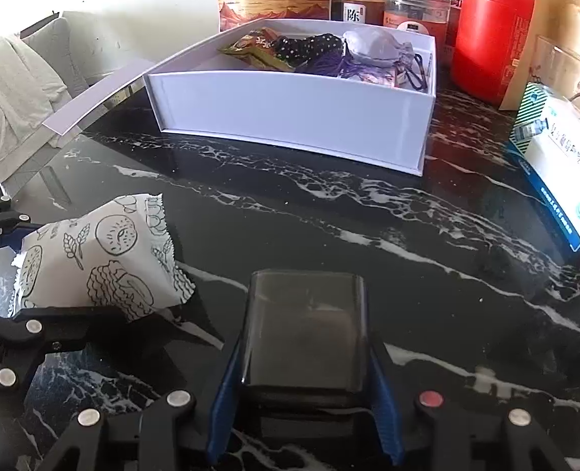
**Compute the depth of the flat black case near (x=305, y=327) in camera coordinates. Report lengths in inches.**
3.8 in, roughly.

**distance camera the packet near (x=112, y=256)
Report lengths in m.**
0.114 m or so.

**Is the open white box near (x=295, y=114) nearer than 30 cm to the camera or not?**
Yes.

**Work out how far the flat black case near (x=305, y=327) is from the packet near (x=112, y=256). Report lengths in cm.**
Best guess: 8.3 cm.

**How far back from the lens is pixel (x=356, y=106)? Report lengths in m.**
0.181 m.

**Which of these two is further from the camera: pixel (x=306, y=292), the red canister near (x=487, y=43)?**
The red canister near (x=487, y=43), I'd say.

